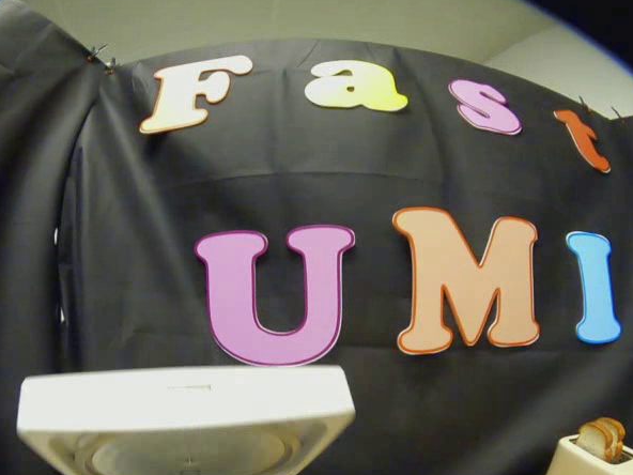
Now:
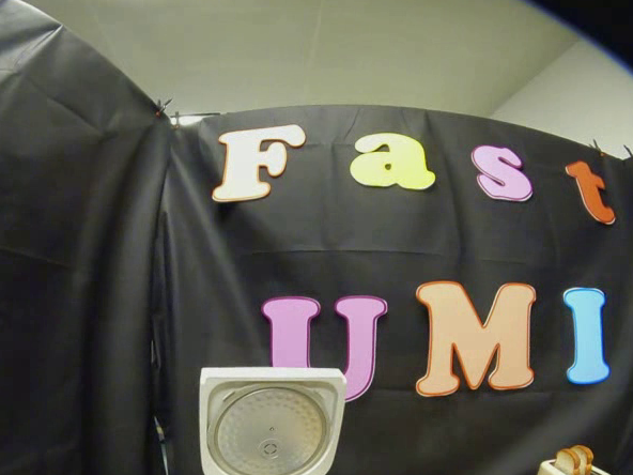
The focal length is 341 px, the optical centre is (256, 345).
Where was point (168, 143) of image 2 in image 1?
[97, 84]
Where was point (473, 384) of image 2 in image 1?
[469, 339]
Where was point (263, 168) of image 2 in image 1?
[201, 96]
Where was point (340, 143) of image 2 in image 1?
[294, 69]
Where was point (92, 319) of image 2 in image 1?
out of view
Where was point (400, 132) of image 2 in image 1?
[365, 60]
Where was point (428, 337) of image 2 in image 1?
[410, 277]
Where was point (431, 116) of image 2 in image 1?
[401, 51]
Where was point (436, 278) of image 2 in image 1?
[418, 204]
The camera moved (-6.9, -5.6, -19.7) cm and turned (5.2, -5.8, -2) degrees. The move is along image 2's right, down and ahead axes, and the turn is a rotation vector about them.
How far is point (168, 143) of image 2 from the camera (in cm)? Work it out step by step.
Same point in image 1: (97, 84)
Lens distortion: too large to triangulate
Estimated depth ~ 96.6 cm
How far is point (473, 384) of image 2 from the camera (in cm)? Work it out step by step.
Same point in image 1: (469, 339)
Lens distortion: too large to triangulate
Estimated depth ~ 74.1 cm
